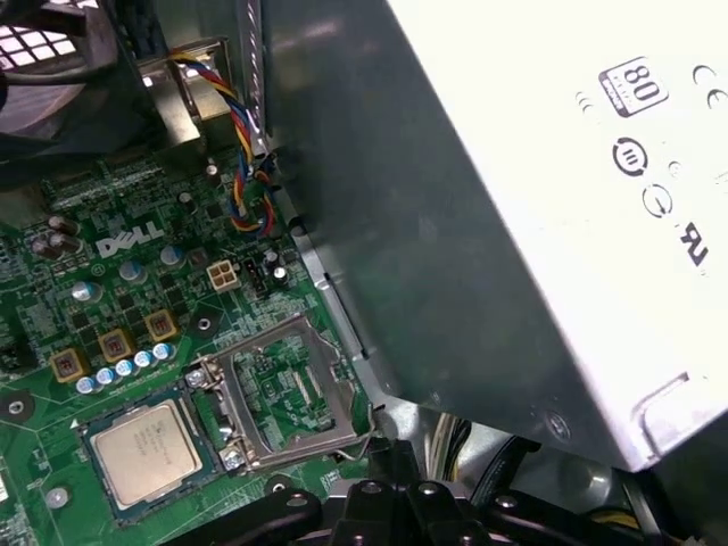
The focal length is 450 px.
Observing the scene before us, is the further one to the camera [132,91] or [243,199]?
[243,199]

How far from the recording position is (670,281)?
69 millimetres

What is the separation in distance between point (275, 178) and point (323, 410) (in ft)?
0.360

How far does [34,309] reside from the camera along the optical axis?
179 millimetres

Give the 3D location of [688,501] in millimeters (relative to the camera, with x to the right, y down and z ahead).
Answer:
(147, 101, 201)

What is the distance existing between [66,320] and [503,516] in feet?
0.578

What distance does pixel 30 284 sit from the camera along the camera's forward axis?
0.592 ft

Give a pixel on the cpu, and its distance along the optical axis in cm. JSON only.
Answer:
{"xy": [146, 447], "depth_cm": 17.3}

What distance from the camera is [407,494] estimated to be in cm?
10.9

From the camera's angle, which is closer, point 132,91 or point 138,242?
point 132,91

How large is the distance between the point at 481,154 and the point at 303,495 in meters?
0.081

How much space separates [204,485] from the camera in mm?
180

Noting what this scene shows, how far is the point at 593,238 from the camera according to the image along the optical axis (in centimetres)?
6.8

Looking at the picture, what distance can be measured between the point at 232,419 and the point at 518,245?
0.500 feet

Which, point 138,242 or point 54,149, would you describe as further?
point 138,242

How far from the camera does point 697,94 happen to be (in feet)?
0.250

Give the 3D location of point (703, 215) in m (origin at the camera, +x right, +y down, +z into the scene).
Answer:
(0.055, -0.010, 0.072)

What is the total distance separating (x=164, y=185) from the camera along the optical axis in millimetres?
198
